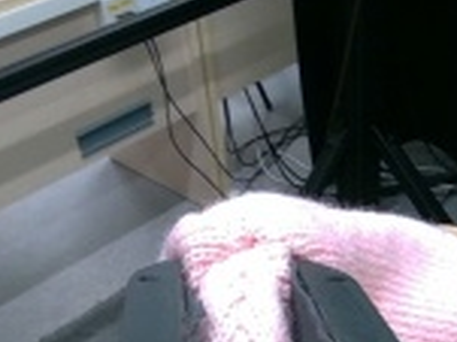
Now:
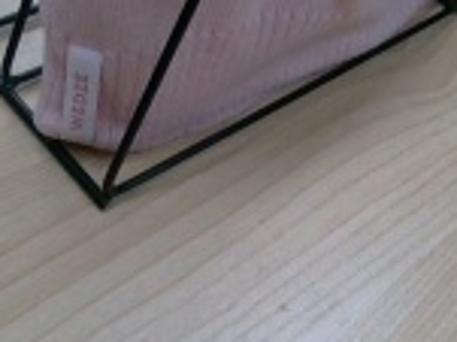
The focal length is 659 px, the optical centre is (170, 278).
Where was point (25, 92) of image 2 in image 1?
out of view
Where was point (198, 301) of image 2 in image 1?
out of view
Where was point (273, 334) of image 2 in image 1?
out of view
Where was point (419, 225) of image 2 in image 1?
out of view
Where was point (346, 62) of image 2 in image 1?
out of view
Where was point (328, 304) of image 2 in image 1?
out of view
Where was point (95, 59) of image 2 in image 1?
out of view
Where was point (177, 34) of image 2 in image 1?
out of view
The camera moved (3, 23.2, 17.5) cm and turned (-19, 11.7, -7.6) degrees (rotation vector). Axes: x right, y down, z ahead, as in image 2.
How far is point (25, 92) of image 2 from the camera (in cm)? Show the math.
Match in image 1: out of view, so can't triangulate
Depth ≈ 23.9 cm
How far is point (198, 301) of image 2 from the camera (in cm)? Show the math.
Match in image 1: out of view, so can't triangulate
Depth ≈ 19.9 cm
